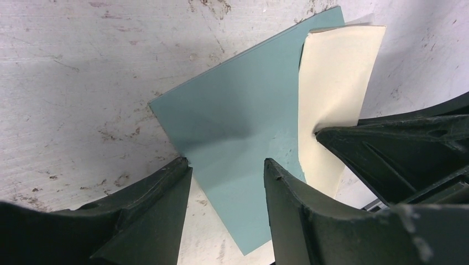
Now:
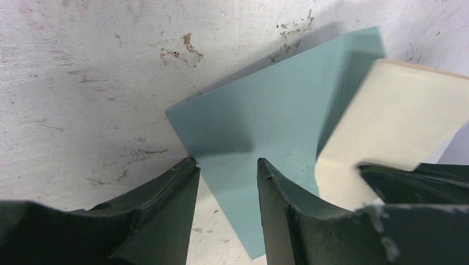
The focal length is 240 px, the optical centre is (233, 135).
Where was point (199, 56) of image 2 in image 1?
[227, 8]
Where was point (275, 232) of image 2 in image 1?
on the gripper
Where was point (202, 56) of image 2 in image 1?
[230, 7]
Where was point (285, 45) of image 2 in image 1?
[312, 10]
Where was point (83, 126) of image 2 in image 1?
[101, 69]
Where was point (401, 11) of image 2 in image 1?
out of view
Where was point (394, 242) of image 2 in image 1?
on the gripper
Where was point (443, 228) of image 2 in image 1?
on the gripper
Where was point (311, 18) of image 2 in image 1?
out of view
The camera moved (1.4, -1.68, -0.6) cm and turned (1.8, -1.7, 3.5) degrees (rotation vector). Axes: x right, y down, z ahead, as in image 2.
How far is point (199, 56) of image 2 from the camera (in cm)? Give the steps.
Match in image 1: (227, 8)
Lens distortion: small
Corrected for the turn = (227, 8) rotated by (-1.8, 1.7, -3.5) degrees = (227, 18)
Parallax in y = 18 - 56 = -38 px
Pixels from centre = 18 - 135 = -117 px
Depth = (focal length · move down - pixels from centre · move ahead) / parallax = (240 · (-1.68) - (-117) · (-0.6)) / (-38) = (-403.2 - 70.2) / (-38) = -473.4 / (-38) = 12.5 cm
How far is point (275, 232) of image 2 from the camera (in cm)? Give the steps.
Match in image 1: it moves with the camera, so can't triangulate
Estimated depth ≈ 8.1 cm
